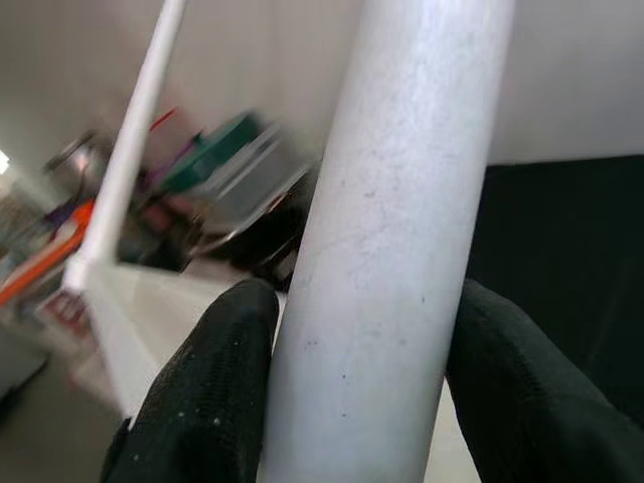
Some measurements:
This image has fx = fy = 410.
- What distance separates pixel (398, 463) from the thick white leg at pixel (393, 231)? Use a full sentence.
- The vector from pixel (398, 463) to the thick white leg at pixel (393, 231) has a length of 4.1 centimeters.
- How much distance separates the camera from the thick white leg at pixel (393, 231)? Use a full sentence.
- Relative to the camera, the thick white leg at pixel (393, 231) sits at a depth of 7.4 centimeters.
- Are the camera and pixel (425, 224) separated by more than 5 centimeters? Return a boolean.
- true
- How far is pixel (530, 330) from me, looking through this camera? Use a full sentence.
- In camera coordinates, pixel (530, 330) has a depth of 6.9 centimeters.
- Tell me the distance from the viewpoint to pixel (509, 324). Use a full sentence.
- Measured from the camera, pixel (509, 324) is 7.0 centimeters away.
